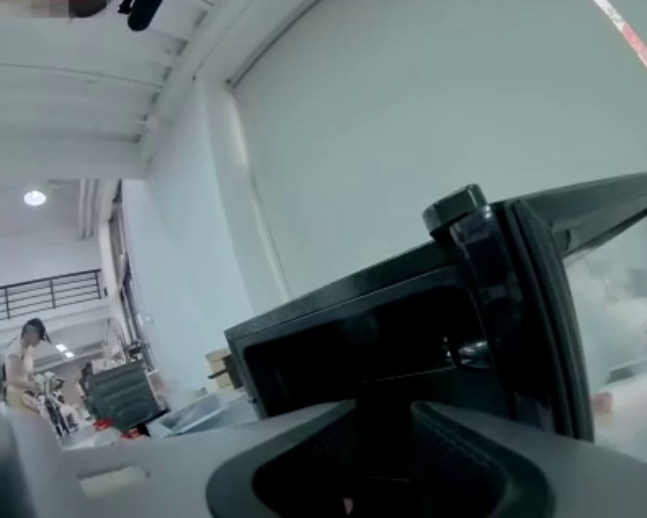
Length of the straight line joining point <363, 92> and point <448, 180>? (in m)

Close to 0.50 metres.

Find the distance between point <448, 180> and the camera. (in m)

Point <448, 180> sits about 0.71 metres away.

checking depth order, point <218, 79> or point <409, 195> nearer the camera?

Point <409, 195>, it seems.

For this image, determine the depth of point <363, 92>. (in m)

Somewhere near 0.88 metres.

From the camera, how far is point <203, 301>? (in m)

Around 1.44 metres.

